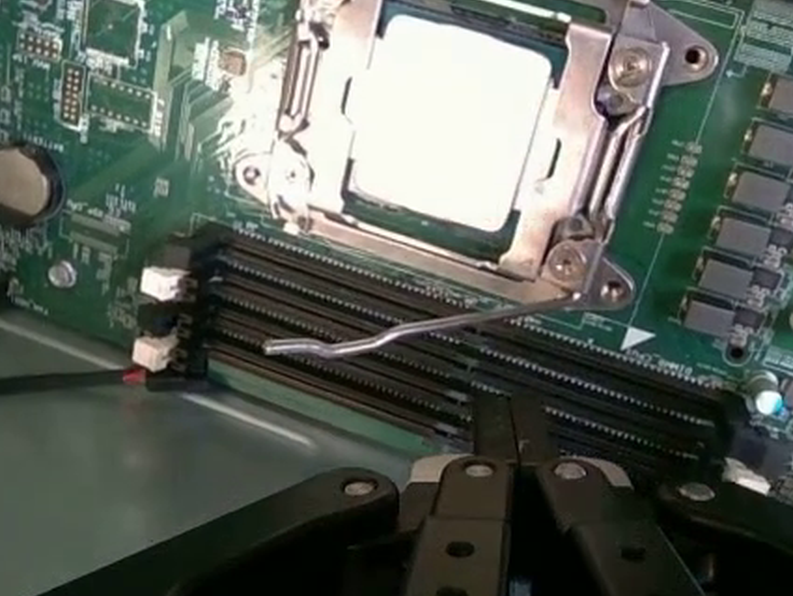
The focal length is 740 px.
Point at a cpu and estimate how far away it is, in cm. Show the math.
Pixel: (446, 120)
Edges: (414, 210), (473, 31)
Size in pixels = sqrt((473 - 414)^2 + (210 - 31)^2) = 188 px
Physical size ≈ 4.3 cm
Distance = focal length * physical size / size in pixels = 740 * 4.3 / 188 = 16.9 cm
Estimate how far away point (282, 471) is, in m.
0.19
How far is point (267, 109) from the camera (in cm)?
18.2
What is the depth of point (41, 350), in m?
0.21
